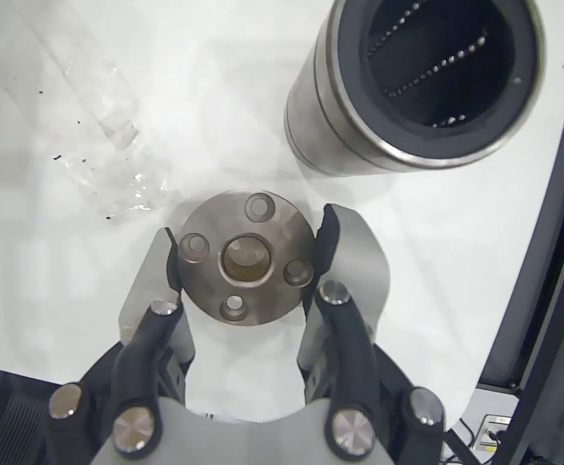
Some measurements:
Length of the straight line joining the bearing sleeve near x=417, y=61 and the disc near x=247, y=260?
9 centimetres.

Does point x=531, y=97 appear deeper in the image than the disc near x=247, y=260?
No.

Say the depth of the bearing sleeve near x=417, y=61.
9 centimetres.

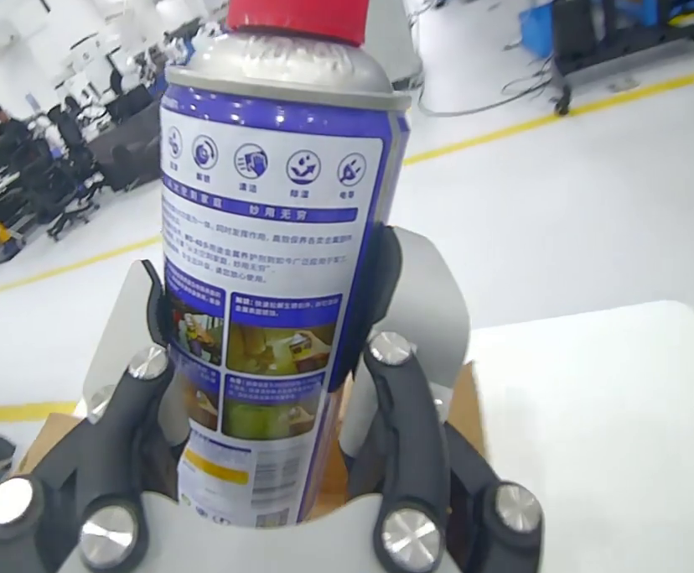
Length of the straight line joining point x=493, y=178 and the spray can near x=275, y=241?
209 centimetres.

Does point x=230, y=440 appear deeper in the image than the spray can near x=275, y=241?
Yes.

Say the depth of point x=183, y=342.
10 centimetres.

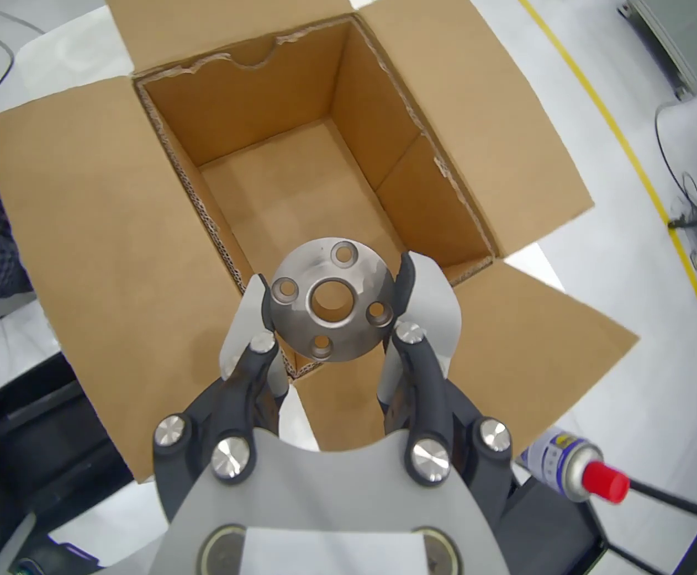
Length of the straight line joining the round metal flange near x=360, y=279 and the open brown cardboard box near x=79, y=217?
22 centimetres.

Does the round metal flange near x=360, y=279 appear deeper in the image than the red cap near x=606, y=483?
No.

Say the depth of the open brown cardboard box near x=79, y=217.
17 centimetres.

